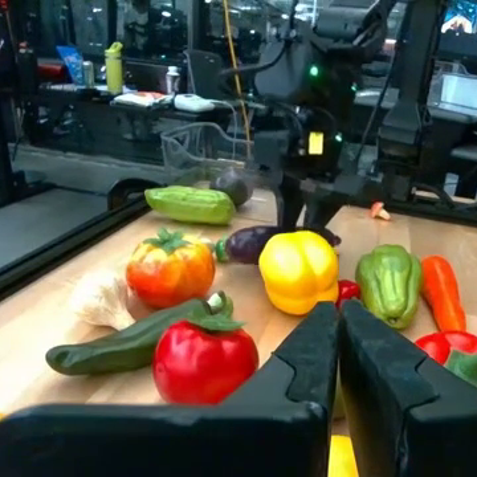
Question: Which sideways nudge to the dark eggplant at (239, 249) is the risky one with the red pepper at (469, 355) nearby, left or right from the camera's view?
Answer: right

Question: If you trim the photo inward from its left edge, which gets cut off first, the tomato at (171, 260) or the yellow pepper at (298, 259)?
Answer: the tomato

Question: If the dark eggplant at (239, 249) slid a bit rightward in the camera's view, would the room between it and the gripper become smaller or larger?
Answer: smaller

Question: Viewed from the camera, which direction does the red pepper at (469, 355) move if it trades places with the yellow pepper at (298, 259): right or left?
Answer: left

